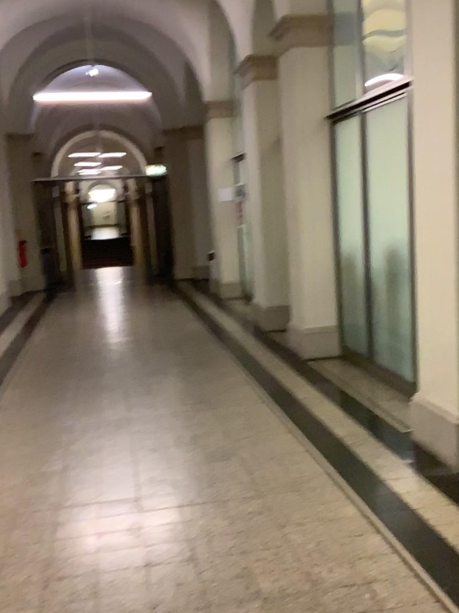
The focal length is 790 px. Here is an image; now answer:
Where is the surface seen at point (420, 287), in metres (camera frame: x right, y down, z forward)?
(1.12, -0.11, 4.56)

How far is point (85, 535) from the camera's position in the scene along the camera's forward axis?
3.54 metres

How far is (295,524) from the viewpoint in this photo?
352 centimetres

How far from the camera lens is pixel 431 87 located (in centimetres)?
425

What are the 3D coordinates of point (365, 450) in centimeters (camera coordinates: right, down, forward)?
(78, 82, 445)

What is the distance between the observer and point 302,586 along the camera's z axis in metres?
2.94

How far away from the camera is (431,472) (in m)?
4.03

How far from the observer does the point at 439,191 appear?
422 cm

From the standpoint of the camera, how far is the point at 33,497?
4044 mm

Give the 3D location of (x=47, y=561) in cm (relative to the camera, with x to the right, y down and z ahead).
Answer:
(-76, 106, 331)

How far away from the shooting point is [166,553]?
3.29 m

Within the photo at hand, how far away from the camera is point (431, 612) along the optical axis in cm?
268

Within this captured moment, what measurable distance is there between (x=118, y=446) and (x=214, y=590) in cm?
197
